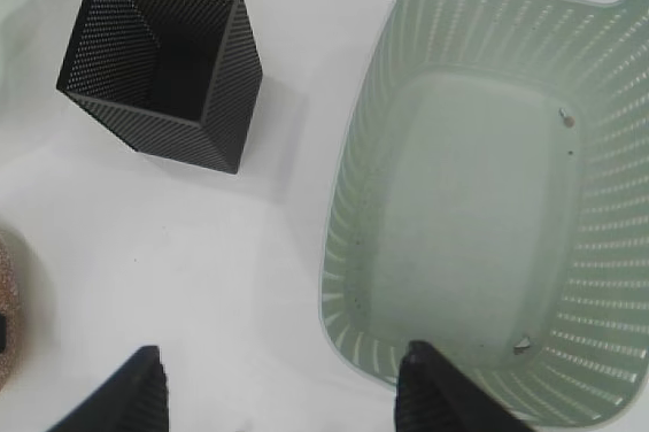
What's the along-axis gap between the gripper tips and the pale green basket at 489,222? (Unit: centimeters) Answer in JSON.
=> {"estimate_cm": 21.7}
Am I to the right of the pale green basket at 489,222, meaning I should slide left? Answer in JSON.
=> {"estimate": false}
